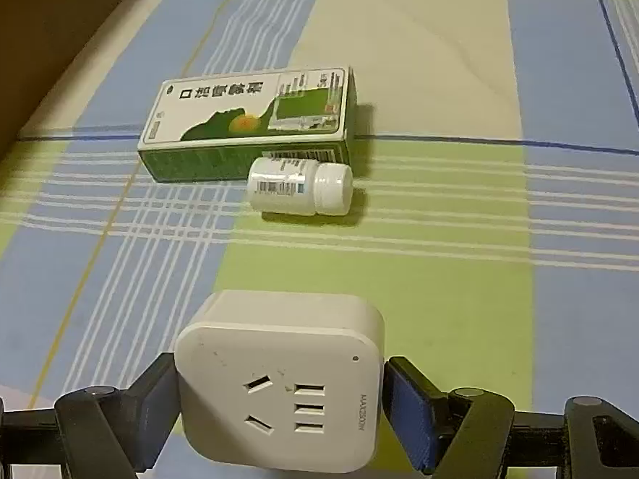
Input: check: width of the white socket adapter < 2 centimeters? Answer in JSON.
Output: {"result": false}
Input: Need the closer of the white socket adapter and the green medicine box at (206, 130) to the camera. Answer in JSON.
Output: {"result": "white socket adapter"}
